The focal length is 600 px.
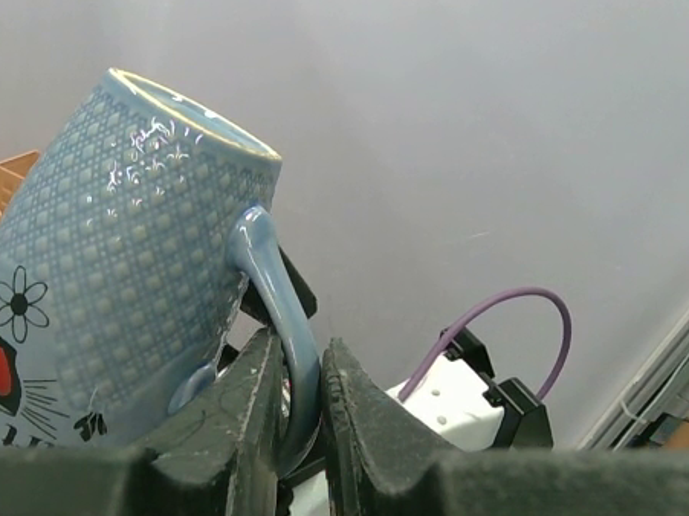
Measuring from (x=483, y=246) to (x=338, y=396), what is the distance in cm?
70.1

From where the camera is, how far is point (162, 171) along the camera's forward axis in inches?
5.06

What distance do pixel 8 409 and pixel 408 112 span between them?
642mm

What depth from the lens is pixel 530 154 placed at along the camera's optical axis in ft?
2.349

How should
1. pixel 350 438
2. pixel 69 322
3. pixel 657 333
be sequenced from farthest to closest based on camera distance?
pixel 657 333 → pixel 69 322 → pixel 350 438

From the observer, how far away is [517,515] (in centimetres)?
3.2

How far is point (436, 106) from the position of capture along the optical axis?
712mm

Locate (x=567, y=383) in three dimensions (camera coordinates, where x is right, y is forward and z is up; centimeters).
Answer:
(31.2, 85.5, -17.7)

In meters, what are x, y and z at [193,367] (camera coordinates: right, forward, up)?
(-0.037, 0.145, -0.027)

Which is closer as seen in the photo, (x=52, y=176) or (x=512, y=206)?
(x=52, y=176)

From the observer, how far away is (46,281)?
13.0 centimetres

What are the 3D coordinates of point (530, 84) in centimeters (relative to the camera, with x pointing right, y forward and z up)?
(20.7, 68.2, 19.3)

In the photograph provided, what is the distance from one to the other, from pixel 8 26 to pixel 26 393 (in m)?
0.809

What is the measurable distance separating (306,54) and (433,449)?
27.27 inches

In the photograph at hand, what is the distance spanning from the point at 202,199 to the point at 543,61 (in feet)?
2.056

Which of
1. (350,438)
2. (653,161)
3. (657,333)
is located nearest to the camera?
(350,438)

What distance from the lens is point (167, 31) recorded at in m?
0.735

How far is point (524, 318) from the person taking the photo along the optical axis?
0.789 meters

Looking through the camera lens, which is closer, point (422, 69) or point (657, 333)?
point (422, 69)

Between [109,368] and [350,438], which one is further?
[109,368]

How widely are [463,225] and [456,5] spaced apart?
25.9 centimetres

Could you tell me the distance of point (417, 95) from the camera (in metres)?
0.711

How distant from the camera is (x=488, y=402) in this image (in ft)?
1.364
